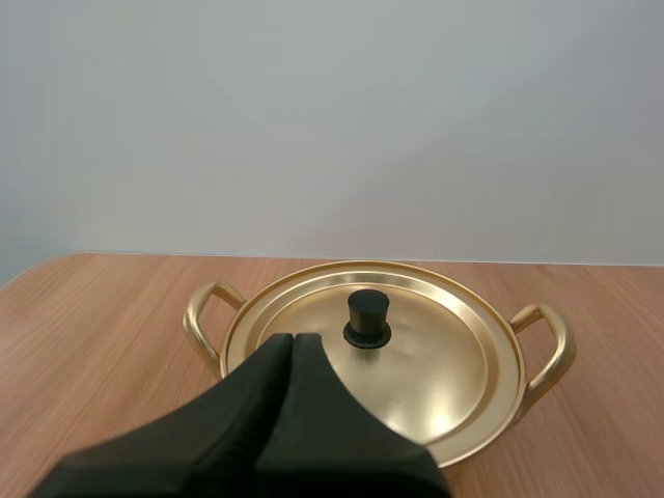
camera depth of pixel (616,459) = 24.4 centimeters
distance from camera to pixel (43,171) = 40.4 centimeters
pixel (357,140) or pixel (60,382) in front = Pixel (60,382)
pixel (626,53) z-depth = 33.3 centimeters
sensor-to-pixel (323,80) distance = 34.9 centimeters
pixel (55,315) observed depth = 36.4 centimeters
